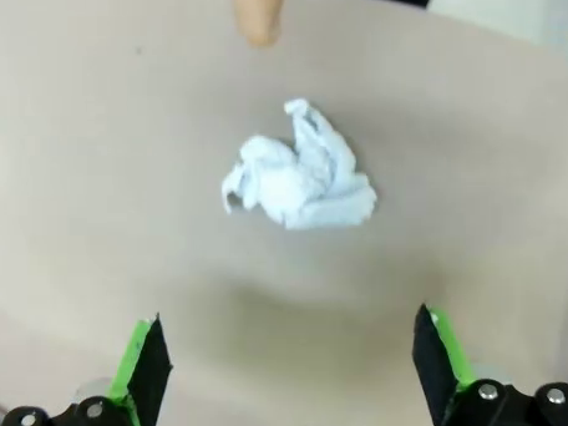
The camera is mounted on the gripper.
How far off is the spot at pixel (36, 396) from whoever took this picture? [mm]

230

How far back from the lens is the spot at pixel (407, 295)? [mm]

196

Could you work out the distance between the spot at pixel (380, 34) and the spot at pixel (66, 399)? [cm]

25.4

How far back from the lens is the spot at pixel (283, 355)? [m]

0.206

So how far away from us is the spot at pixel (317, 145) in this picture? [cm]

17.7

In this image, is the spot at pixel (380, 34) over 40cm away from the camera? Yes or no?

no

